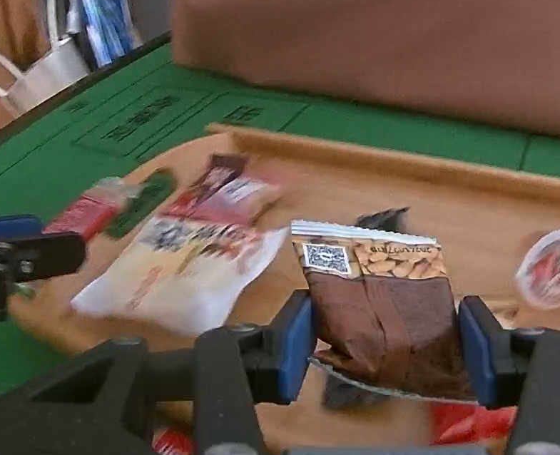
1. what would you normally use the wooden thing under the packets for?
it's a tray, normally used for carrying or serving things like food and drinks.
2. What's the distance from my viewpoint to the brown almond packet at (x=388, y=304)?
5.4 inches
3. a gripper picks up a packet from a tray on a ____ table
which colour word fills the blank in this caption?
green
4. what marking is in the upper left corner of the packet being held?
there's a square black and white qr code printed there.
